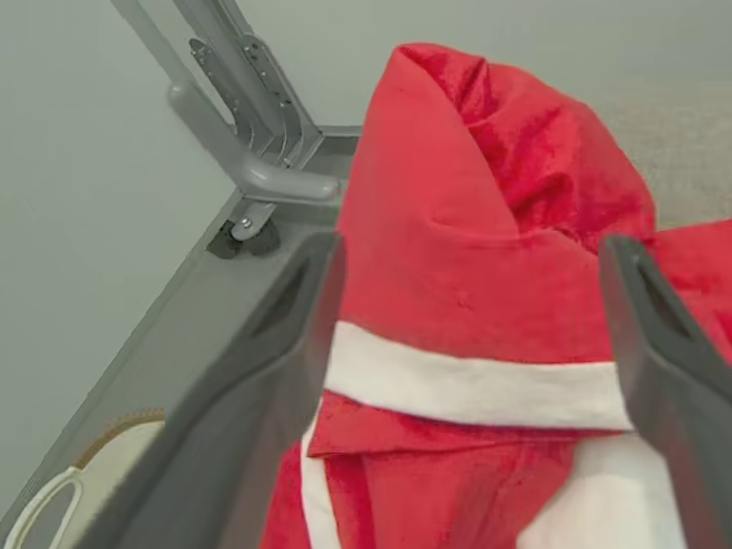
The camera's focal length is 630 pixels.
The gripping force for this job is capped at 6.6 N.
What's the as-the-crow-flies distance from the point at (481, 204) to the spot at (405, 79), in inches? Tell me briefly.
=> About 2.6 inches, straight-line.
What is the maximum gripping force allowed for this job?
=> 6.6 N
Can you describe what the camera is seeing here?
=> Two dark grey gripper fingers frame a heap of red fabric with white parts. Behind it on the left are grey metal supports with a bent bar, next to a plain pale wall. A cream-coloured item with a tan edge shows in the lower left corner.
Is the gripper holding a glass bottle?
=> No, there is no glass bottle between its fingers.
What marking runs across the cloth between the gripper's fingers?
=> A wide white band runs across it.
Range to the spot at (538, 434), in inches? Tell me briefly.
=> Its depth is about 6.6 inches.
